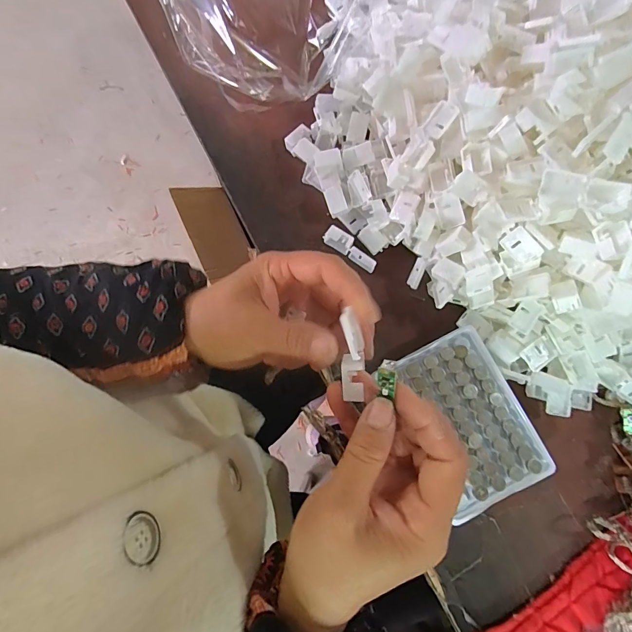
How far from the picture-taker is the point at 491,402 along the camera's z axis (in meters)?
0.31

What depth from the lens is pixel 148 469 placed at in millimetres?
222

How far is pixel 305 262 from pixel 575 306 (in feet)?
0.66

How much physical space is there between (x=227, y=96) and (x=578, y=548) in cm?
51.0

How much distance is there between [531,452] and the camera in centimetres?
30.3

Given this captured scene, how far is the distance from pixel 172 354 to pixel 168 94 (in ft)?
4.06

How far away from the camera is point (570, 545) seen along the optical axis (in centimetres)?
32.1

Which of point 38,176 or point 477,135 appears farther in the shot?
point 38,176

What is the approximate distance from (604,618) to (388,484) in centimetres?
24.9

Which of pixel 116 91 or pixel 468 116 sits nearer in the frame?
pixel 468 116

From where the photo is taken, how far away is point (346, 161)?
0.36 meters

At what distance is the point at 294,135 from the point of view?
0.38 metres

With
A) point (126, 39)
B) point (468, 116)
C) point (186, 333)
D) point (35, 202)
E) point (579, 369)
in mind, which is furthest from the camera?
point (126, 39)

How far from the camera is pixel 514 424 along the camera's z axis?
308 mm

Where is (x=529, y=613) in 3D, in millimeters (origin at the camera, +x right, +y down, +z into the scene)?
(170, 236, 307)

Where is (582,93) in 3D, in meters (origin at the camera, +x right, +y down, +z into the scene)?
(0.179, -0.150, 0.261)

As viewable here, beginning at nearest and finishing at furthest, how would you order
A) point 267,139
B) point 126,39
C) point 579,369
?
point 579,369, point 267,139, point 126,39

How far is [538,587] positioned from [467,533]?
0.227 ft

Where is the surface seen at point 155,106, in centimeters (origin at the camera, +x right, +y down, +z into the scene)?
(-50.3, -65.6, 121.4)

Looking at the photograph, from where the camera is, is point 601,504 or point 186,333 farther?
point 601,504

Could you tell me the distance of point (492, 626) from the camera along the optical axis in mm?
307

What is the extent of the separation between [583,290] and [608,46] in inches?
6.44

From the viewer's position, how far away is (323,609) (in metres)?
0.19
